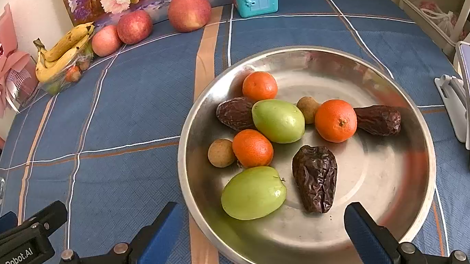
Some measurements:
[request] Is the large green fruit at (256, 191) narrow enough for a parallel gripper with a 0.07 m stroke? (yes/no)
[reply] yes
[request] in the photo, does the large green fruit at (256, 191) have to go down or up to get to the round steel plate at (293, 247)?
[reply] down
